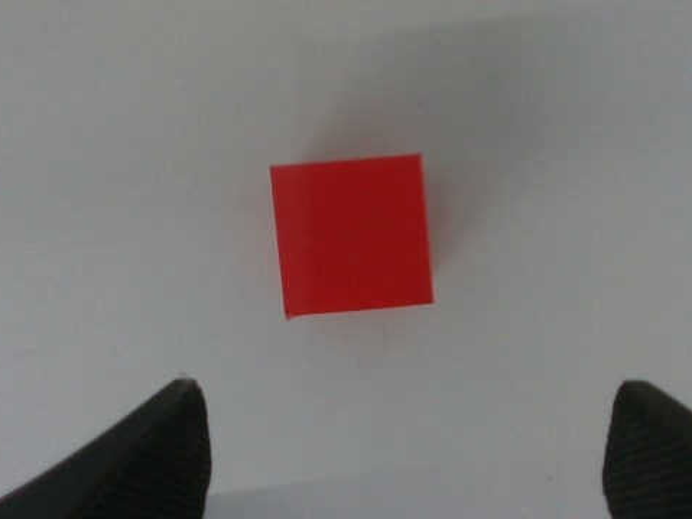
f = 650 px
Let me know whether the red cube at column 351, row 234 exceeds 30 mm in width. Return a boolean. True
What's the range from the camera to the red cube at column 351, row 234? 0.212 m.
